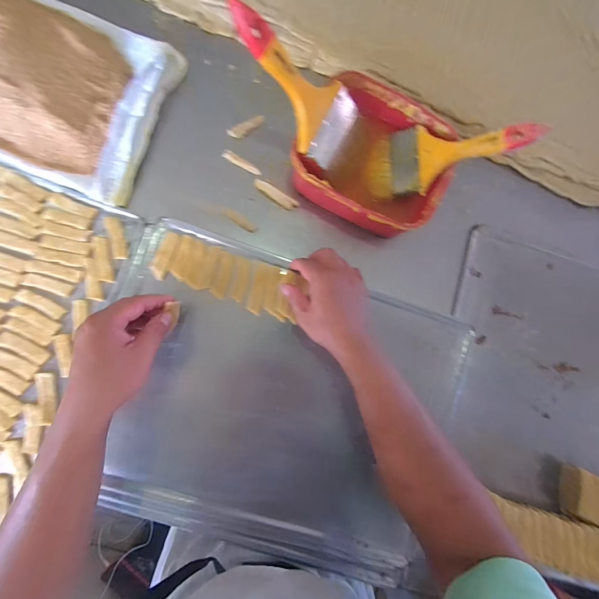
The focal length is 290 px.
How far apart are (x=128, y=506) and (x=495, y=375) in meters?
0.530

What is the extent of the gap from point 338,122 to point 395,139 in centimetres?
9.3

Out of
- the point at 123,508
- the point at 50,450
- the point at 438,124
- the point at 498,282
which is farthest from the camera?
the point at 498,282

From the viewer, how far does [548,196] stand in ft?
1.626

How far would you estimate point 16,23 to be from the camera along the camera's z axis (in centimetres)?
35.4

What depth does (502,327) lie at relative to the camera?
0.448 meters

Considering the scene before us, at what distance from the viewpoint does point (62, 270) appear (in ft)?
1.240

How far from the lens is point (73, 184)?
38.0 centimetres

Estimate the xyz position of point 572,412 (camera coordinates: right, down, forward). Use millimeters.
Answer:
(427, 178, 459)

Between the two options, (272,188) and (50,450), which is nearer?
(50,450)

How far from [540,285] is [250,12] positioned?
52.4 centimetres

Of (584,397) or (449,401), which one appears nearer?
(449,401)

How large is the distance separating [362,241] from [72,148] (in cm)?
40.5

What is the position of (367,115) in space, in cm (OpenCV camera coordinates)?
(9.6, -26.0, 41.5)

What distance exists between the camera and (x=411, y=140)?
400 mm

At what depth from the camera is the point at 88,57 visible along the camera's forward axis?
14.84 inches

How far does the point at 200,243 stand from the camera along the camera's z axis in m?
0.380

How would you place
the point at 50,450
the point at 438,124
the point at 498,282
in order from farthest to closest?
the point at 498,282
the point at 438,124
the point at 50,450

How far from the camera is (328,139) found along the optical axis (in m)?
0.370

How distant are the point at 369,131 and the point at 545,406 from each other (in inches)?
19.43

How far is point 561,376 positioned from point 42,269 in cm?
76.3

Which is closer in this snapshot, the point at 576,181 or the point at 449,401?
the point at 449,401

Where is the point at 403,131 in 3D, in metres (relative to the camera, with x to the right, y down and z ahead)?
(0.144, -0.234, 0.407)
